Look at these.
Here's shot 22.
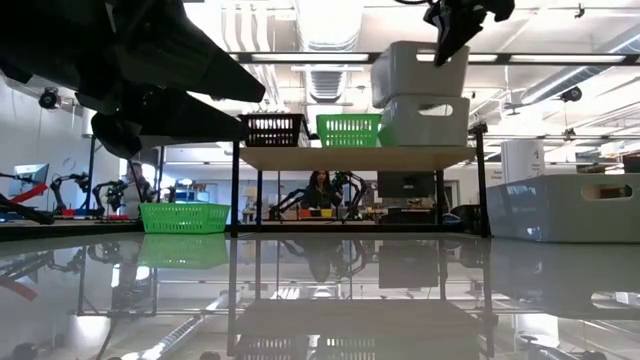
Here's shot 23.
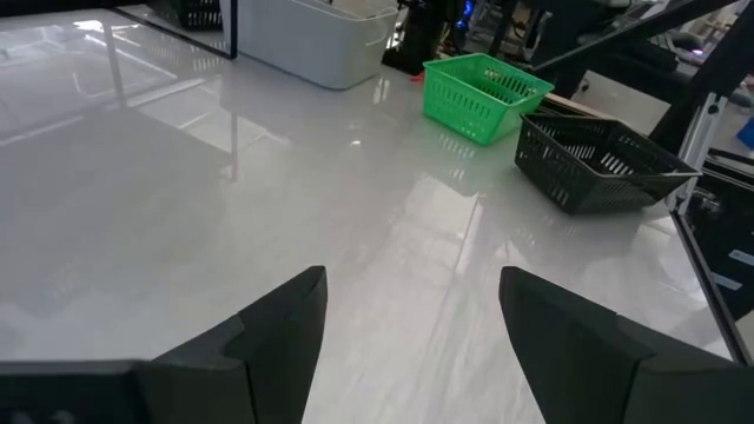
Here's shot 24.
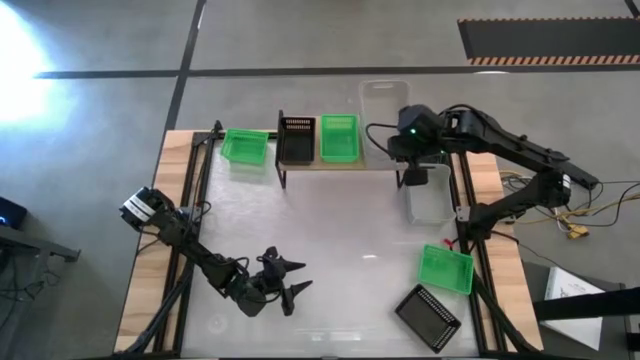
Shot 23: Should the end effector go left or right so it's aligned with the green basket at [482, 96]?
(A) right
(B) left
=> A
